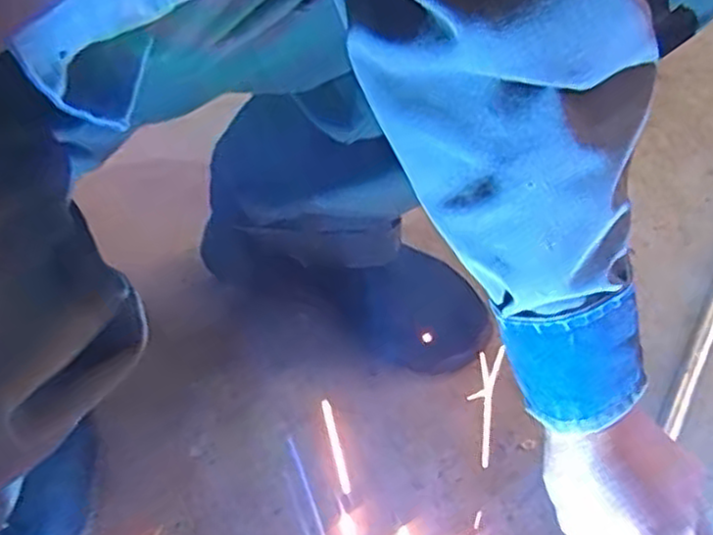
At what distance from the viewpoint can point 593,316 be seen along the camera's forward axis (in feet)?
1.117

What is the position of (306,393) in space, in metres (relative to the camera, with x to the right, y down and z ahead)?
(-0.038, 0.102, 0.581)

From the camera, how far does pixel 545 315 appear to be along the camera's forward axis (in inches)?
13.53

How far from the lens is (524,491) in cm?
49.3

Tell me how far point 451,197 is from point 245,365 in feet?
1.067

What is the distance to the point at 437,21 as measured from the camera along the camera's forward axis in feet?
0.880

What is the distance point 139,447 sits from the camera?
1.836ft

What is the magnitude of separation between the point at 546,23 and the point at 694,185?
567mm

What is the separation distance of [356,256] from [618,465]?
0.926 ft

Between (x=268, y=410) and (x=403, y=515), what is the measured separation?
0.466ft

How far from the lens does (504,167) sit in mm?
302

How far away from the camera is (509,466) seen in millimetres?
510

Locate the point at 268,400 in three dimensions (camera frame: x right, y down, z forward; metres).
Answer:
(-0.067, 0.108, 0.584)

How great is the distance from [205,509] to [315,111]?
288mm

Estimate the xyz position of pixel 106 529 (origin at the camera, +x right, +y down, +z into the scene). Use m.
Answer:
(-0.168, 0.182, 0.511)

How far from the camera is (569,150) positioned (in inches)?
11.22

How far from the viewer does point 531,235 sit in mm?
312
